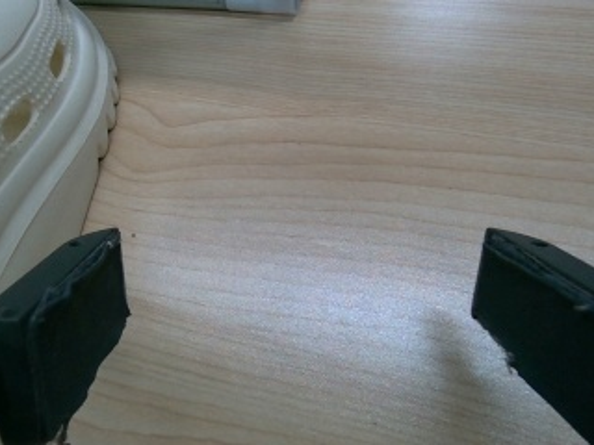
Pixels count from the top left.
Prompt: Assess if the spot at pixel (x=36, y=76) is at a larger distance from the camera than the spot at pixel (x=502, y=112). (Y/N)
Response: N

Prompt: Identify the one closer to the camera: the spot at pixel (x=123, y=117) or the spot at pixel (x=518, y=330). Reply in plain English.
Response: It looks like the spot at pixel (x=518, y=330) is nearer.

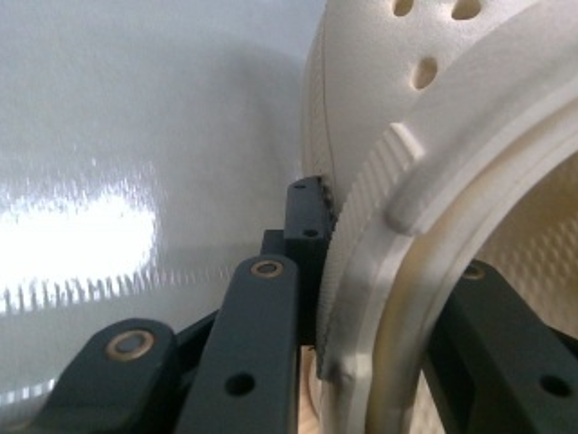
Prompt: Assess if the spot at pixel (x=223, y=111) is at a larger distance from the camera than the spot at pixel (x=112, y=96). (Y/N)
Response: Y

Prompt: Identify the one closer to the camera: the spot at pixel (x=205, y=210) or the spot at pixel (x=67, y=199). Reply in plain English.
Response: It looks like the spot at pixel (x=67, y=199) is nearer.

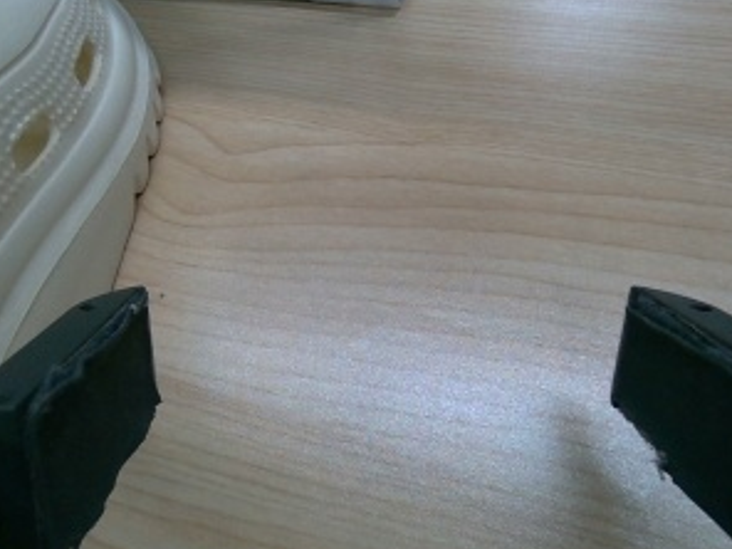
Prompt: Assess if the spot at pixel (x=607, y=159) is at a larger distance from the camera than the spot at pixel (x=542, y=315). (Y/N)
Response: Y

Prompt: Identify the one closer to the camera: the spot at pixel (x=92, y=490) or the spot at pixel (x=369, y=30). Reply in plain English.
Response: It looks like the spot at pixel (x=92, y=490) is nearer.

